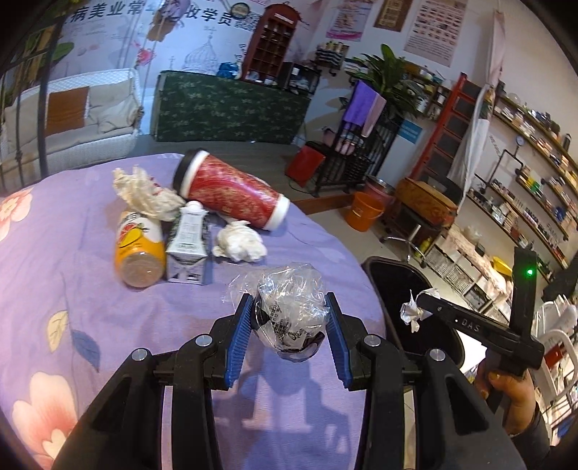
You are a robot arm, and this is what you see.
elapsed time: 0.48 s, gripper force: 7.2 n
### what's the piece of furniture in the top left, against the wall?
a white sofa with cushions

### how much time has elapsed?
0.48 s

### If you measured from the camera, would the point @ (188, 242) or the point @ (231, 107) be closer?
point @ (188, 242)

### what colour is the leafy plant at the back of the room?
the plant is green.

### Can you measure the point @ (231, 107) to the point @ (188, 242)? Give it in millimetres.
2408

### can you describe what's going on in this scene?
a gripper with black fingers is over a table with a purple floral cover, with a crumpled clear plastic piece at its fingertips. a few containers and crumpled white bits lie on the table, and on the right a hand is holding another gripper device over a black bin. the room behind is cluttered, with a sofa, shelves and a leafy plant.

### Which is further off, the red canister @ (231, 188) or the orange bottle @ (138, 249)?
red canister

